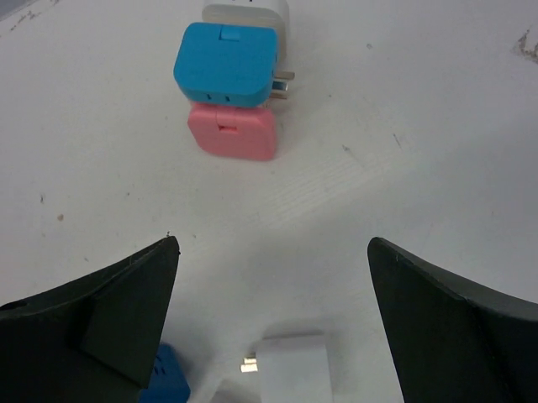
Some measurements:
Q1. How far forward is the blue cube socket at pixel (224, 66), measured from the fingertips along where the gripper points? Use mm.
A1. Around 120 millimeters.

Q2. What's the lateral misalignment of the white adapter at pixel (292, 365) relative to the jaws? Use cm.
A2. Right by 1.4 centimeters.

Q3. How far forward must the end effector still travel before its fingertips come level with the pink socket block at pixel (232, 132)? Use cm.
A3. Around 11.7 centimeters.

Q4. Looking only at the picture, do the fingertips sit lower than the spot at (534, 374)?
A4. Nope.

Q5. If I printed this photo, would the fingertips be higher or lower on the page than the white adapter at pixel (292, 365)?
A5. Higher.

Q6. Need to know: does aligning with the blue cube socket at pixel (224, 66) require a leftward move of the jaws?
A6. Yep.

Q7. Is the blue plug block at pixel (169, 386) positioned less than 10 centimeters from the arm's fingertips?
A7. Nope.

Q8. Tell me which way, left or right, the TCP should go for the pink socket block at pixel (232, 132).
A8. Left.

